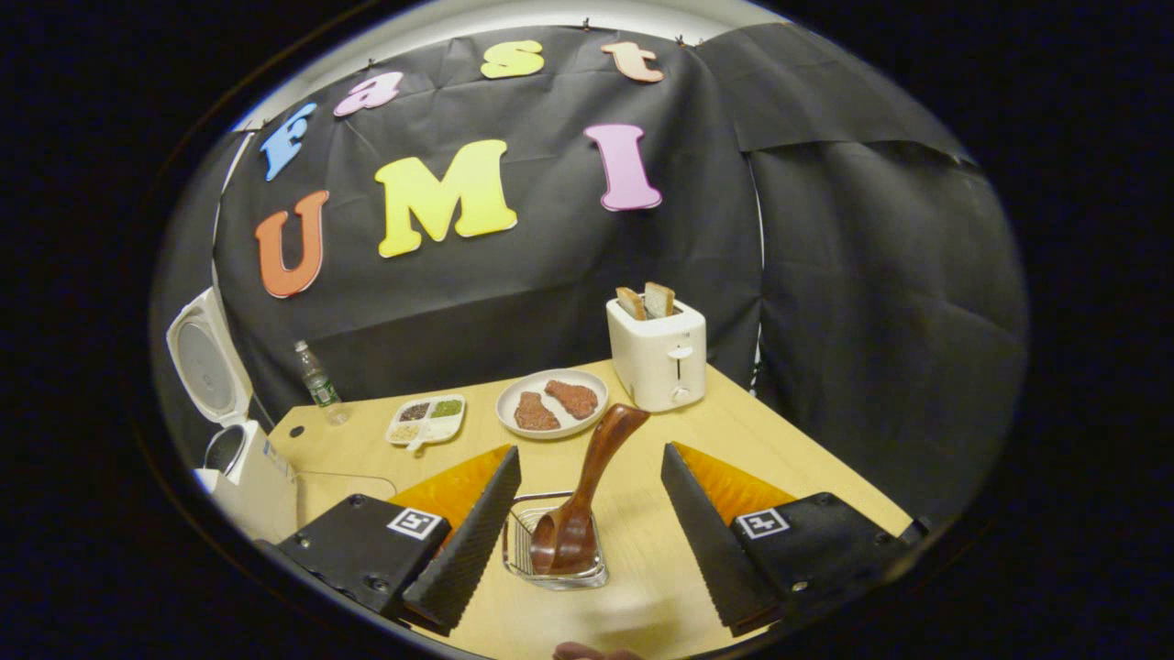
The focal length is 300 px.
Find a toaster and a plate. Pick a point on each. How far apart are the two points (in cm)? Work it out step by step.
Toaster: pixel (658, 345), depth ≈ 41.0 cm
Plate: pixel (572, 377), depth ≈ 59.2 cm
Difference across the image ≈ 15.4 cm
Depth difference = 59.2 - 41.0 = 18.2 cm
Total distance = √(difference across the image² + depth difference²) = √(15.4² + 18.2²) = 23.8 cm
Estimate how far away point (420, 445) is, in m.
0.420
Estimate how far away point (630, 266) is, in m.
0.751
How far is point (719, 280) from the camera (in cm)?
81.9
